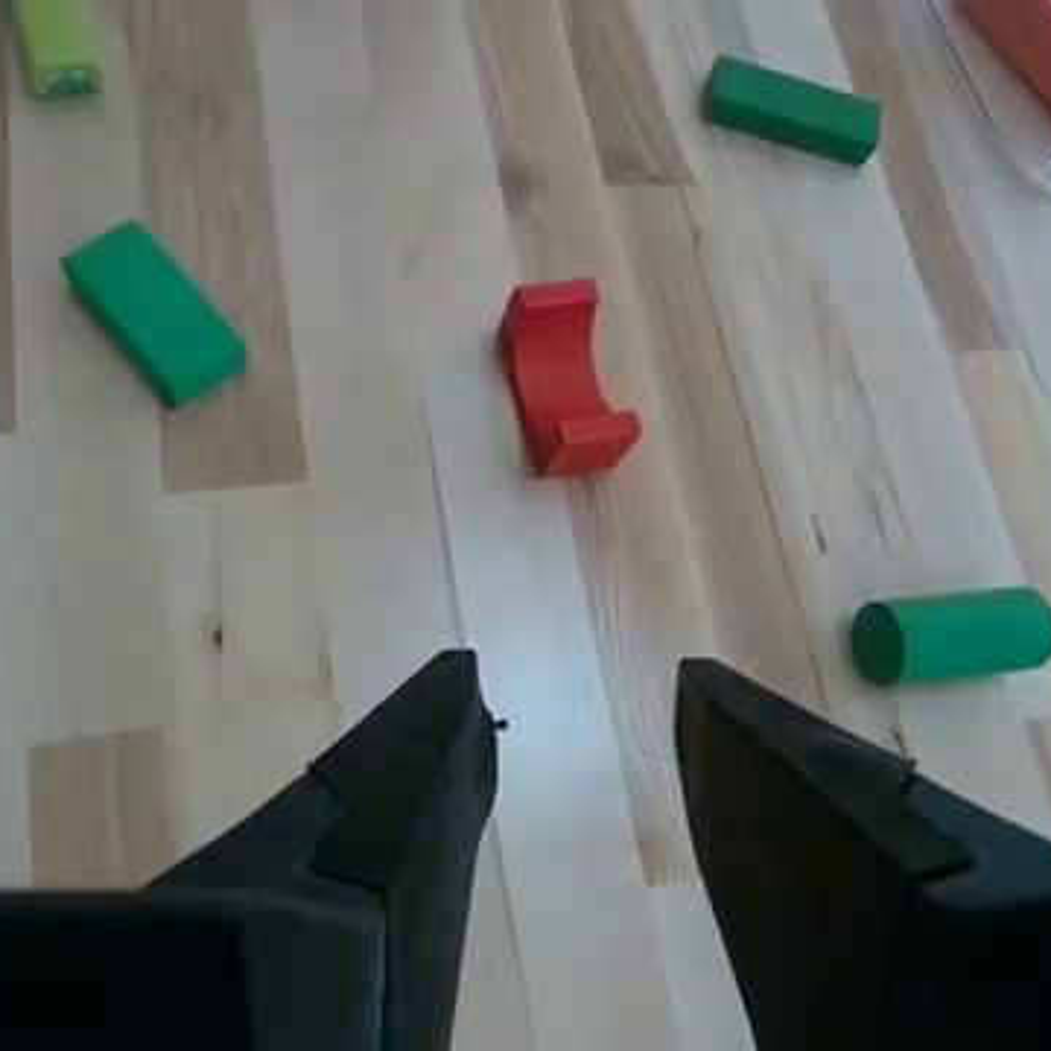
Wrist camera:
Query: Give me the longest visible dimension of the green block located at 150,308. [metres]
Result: approx. 0.063 metres
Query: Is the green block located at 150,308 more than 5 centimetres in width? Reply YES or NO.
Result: NO
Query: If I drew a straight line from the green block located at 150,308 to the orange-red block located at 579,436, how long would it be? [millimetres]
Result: approx. 146 millimetres
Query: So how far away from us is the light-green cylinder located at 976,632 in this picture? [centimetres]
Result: approx. 31.4 centimetres
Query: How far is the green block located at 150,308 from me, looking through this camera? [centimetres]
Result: approx. 30.9 centimetres
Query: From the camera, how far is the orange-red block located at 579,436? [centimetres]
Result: approx. 30.7 centimetres
